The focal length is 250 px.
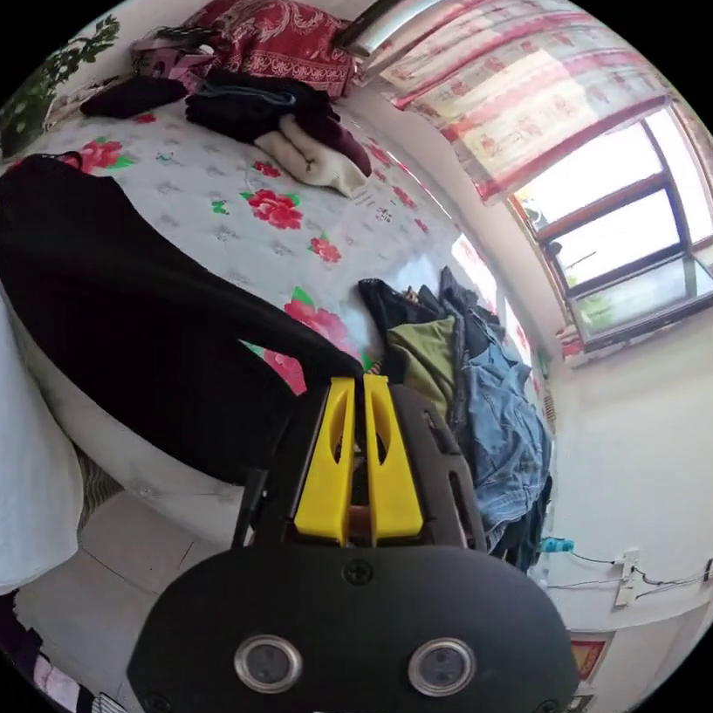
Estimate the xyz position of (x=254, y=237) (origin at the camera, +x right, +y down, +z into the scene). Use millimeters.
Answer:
(-187, -227, 414)

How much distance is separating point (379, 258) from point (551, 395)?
1.91 m

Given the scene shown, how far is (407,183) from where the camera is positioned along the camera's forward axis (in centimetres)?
106.5

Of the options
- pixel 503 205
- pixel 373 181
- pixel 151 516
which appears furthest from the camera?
pixel 503 205

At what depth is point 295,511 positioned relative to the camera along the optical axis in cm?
5.8

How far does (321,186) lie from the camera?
0.61 m

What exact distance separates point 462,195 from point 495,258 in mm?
478

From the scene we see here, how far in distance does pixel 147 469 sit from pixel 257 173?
0.64m

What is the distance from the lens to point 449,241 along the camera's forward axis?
1.08m

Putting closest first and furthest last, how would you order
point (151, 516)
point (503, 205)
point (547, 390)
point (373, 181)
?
point (151, 516)
point (373, 181)
point (503, 205)
point (547, 390)

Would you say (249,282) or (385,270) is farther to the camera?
(385,270)

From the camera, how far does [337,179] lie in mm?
583

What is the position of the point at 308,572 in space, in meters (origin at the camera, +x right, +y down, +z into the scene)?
(-0.010, 0.046, 0.039)

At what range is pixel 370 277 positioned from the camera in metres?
0.58

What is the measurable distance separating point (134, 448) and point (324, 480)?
0.946ft

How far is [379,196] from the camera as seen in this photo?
806mm

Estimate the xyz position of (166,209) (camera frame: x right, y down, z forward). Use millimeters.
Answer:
(-333, -277, 320)

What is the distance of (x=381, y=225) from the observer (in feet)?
2.37

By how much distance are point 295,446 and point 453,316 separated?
0.66 m

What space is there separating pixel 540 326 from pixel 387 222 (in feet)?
5.35

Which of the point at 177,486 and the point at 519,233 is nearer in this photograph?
the point at 177,486

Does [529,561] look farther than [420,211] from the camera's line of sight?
No

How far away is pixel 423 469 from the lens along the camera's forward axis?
0.07m
